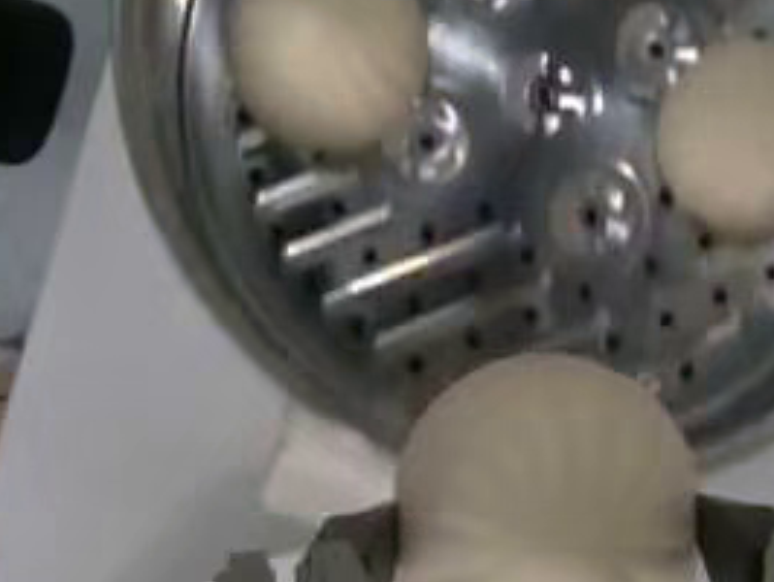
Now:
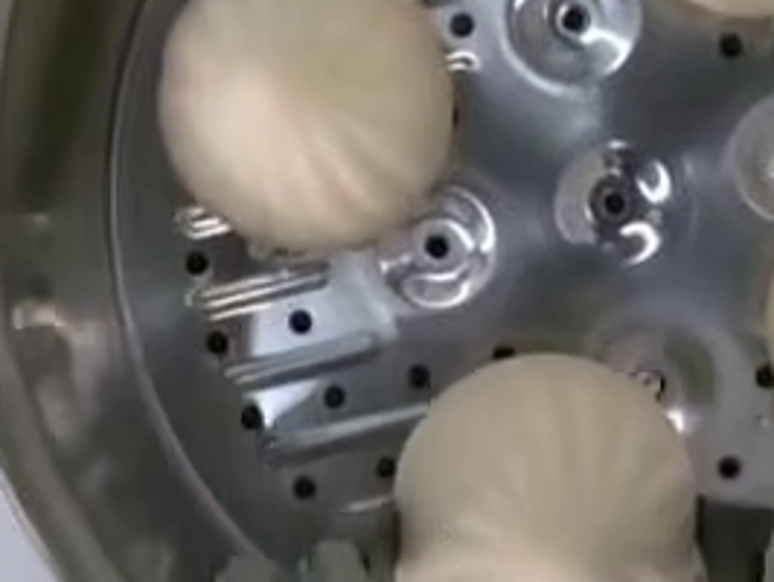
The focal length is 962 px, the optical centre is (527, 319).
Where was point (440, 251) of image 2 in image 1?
[429, 145]
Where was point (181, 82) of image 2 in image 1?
[250, 36]
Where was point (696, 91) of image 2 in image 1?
[586, 12]
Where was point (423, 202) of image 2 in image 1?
[415, 110]
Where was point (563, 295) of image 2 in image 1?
[517, 161]
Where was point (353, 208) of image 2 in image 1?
[376, 109]
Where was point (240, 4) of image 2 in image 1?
out of view
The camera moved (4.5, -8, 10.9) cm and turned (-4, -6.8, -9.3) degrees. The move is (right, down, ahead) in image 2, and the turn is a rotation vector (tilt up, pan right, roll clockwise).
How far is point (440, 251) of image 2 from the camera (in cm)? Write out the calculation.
In image 1: (429, 145)
Lens distortion: small
Corrected for the turn = (429, 145) rotated by (4, 6.8, 9.3) degrees = (578, 71)
Parallax in y = 71 - 251 = -180 px
Pixels from centre = 71 - 319 = -248 px
Depth = (focal length × move down - pixels from centre × move ahead) / parallax = (962 × (-8) - (-248) × 10.9) / (-180) = (-7696 - (-2703.2)) / (-180) = -4992.8 / (-180) = 27.7 cm
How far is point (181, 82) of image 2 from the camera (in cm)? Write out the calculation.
In image 1: (250, 36)
Lens distortion: small
Corrected for the turn = (250, 36) rotated by (4, 6.8, 9.3) degrees = (419, -63)
Parallax in x = 419 - 181 = 238 px
Pixels from centre = 419 - 527 = -108 px
Depth = (focal length × move right - pixels from centre × move ahead) / parallax = (962 × 4.5 - (-108) × 10.9) / 238 = (4329 - (-1177.2)) / 238 = 5506.2 / 238 = 23.1 cm
